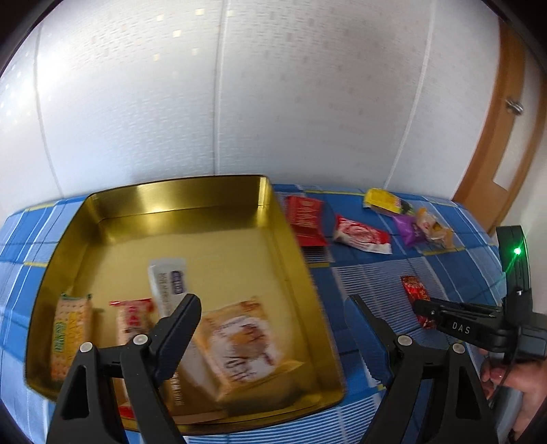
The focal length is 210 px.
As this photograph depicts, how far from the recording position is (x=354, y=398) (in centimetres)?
13.8

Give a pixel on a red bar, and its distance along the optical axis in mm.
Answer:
(131,324), 137 mm

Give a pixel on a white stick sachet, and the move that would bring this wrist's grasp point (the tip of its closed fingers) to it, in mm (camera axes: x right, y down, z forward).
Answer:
[169, 279], offset (-108, 10, 67)

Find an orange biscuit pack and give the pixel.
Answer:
(239, 337)

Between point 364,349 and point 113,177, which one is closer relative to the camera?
point 364,349

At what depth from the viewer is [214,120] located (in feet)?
0.988

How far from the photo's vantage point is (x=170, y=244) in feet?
0.797

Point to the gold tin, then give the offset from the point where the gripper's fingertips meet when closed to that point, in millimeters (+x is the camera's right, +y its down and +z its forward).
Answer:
[293,246], offset (21, -26, 70)

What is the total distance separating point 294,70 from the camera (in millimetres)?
257

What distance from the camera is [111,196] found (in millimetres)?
237

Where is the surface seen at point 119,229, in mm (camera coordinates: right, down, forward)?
(-226, -12, 248)

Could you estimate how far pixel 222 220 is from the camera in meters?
0.285

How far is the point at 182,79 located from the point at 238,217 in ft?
0.806

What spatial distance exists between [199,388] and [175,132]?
361mm

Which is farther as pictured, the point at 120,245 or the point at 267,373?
the point at 120,245

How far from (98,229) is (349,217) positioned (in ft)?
1.323

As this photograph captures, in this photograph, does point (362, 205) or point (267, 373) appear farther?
point (362, 205)

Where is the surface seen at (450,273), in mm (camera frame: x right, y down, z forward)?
(302, 61, 257)

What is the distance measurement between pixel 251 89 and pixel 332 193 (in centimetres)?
23.3

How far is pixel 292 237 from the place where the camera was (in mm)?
201

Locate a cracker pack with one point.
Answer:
(68,335)

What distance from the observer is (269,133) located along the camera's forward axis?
13.21 inches
